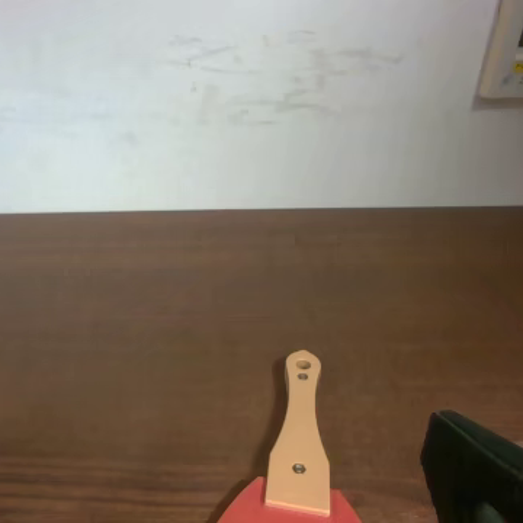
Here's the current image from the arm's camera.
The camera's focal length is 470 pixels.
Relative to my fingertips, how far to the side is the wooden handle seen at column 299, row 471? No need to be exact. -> Right: 0.06 metres.
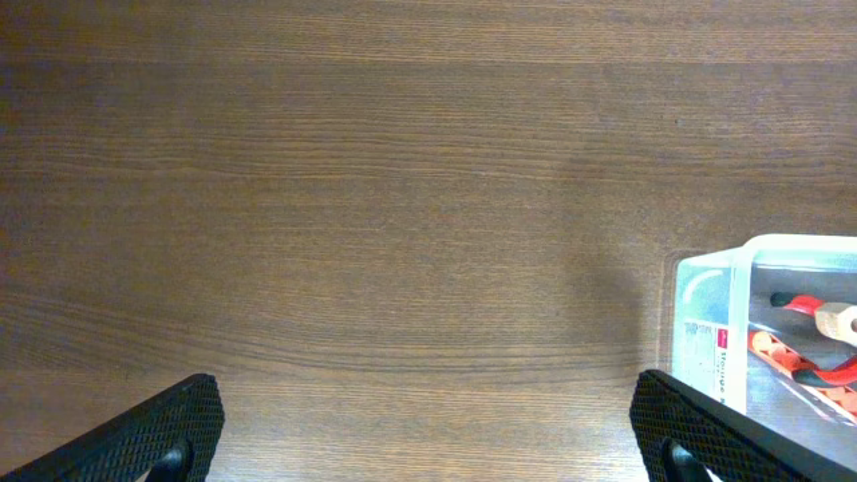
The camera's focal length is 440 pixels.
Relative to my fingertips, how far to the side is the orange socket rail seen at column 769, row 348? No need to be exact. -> Right: 0.26 metres.
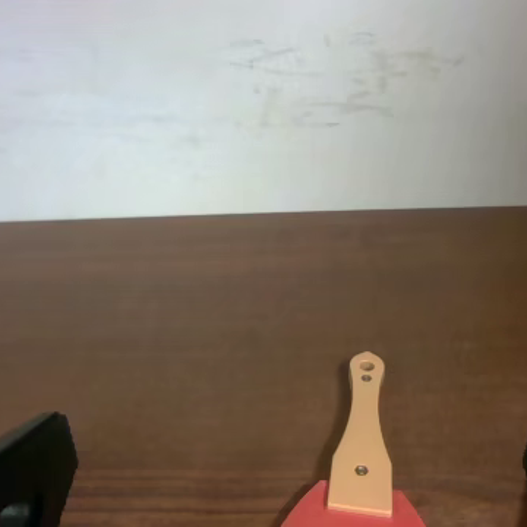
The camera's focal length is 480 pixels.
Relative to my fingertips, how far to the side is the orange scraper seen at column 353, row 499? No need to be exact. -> Right: 0.03 metres.
